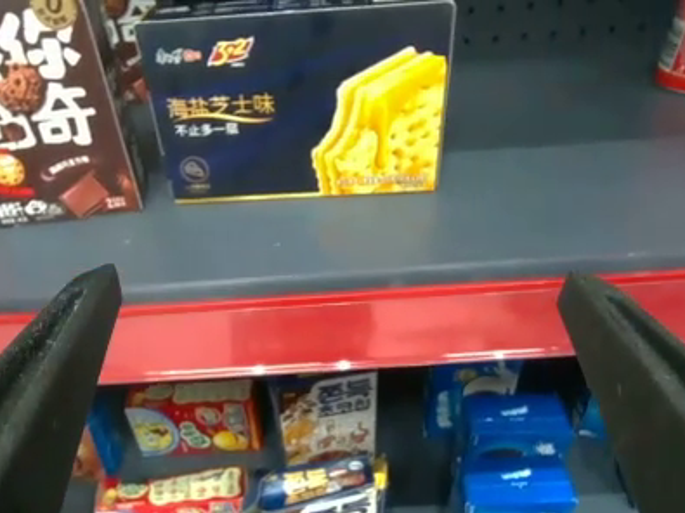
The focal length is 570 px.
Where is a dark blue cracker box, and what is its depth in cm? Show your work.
Position in the image: (297, 84)
Opposite edges: (151, 104), (446, 90)
Size in the image = √((446 - 151)² + (104 - 90)²) = 295 px
True size ≈ 15.6 cm
Depth = focal length × true size / size in the image = 570 × 15.6 / 295 = 30.1 cm
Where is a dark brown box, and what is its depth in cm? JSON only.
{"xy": [11, 54], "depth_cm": 27.6}
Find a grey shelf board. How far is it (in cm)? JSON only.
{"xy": [613, 175], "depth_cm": 34.8}
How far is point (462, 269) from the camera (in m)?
0.288
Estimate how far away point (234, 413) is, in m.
0.628
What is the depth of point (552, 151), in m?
0.373
